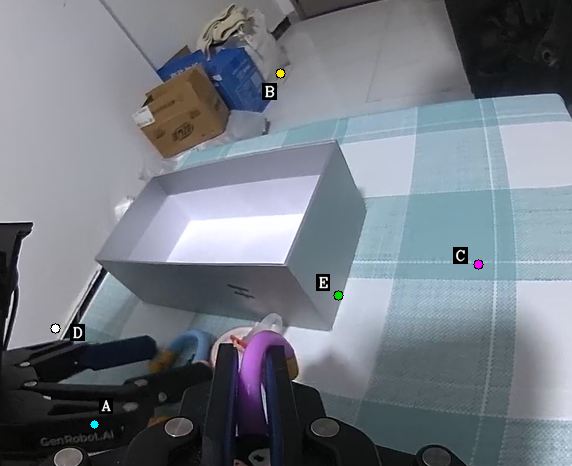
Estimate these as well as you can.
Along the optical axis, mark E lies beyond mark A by 9 cm.
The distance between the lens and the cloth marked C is 19 cm.
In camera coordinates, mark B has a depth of 163 cm.
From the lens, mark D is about 94 cm away.
